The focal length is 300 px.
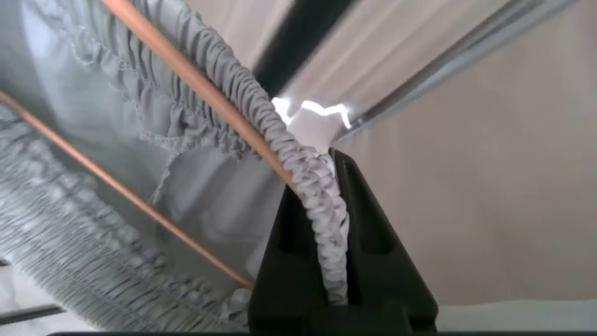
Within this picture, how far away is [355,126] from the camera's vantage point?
1.57m

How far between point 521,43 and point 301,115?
0.91 m

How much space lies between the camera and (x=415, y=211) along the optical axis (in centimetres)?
124.3

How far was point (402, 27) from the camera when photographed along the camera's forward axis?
108.3cm

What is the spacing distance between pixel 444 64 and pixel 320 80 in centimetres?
50.3

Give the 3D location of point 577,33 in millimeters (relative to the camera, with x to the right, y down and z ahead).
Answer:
(820, -387, 860)

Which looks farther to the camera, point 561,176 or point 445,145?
point 445,145

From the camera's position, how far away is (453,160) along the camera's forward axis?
112.3 centimetres

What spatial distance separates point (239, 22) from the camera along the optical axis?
3.095ft

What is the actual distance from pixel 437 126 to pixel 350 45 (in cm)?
46.9

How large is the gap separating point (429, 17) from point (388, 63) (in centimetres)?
25.0

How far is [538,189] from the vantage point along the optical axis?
0.90m

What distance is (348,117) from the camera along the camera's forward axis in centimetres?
164.0

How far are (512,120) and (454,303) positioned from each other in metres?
0.68

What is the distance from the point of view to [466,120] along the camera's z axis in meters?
1.09

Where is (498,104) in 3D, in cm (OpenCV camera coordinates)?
(68.9, -21.2, 100.9)

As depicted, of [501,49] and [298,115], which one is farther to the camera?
[298,115]

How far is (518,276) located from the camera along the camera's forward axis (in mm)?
934

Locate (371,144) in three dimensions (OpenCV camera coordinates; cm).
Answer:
(36.7, -10.9, 145.8)

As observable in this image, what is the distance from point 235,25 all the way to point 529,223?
3.644 ft
